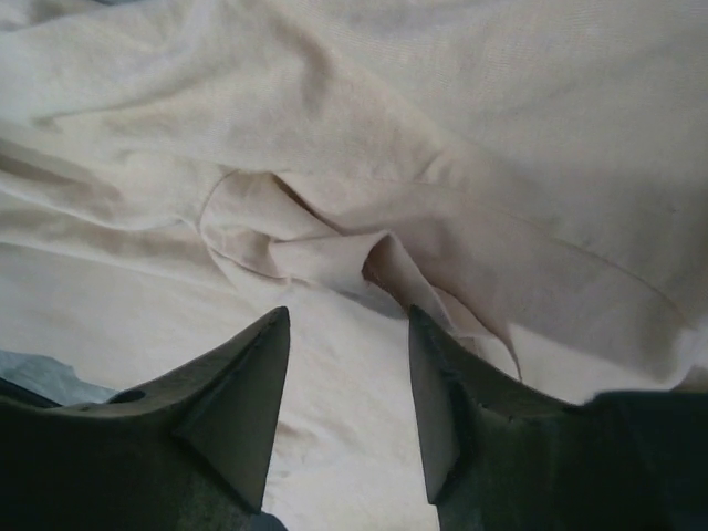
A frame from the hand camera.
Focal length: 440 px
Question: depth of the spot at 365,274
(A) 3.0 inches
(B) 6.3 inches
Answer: B

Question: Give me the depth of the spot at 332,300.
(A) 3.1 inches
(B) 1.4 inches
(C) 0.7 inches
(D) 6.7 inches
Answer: D

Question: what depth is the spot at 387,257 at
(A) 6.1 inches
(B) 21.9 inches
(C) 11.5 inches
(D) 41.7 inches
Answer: A

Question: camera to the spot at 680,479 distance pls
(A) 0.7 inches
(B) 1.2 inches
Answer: B

